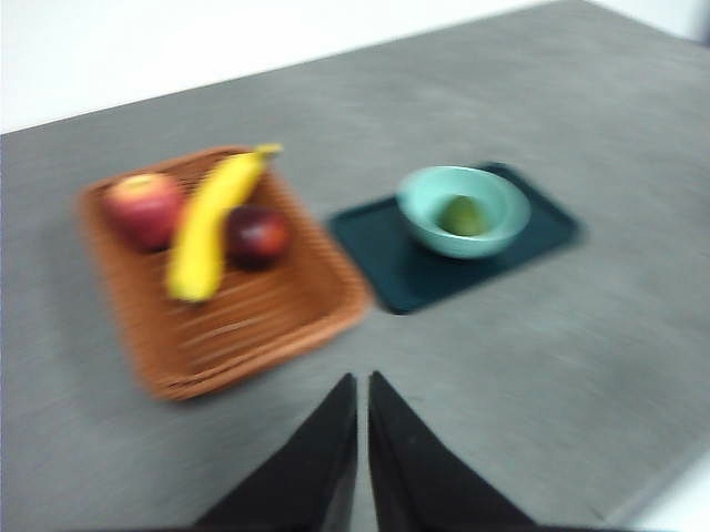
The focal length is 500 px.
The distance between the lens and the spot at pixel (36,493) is 37.8 centimetres.
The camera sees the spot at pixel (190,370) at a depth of 44.0 centimetres.
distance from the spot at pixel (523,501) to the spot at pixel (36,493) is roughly 36.6 centimetres
